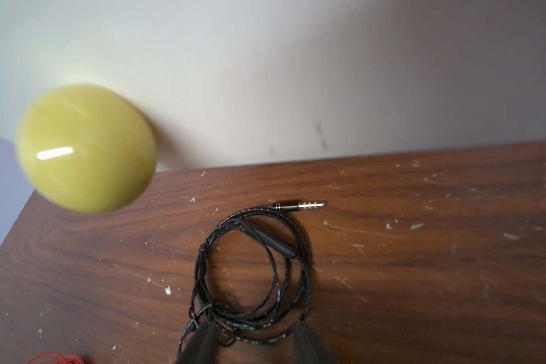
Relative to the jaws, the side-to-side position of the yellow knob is 3.7 cm left.
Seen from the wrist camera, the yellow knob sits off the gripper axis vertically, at 7.7 cm up.
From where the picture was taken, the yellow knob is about 5.1 cm away.
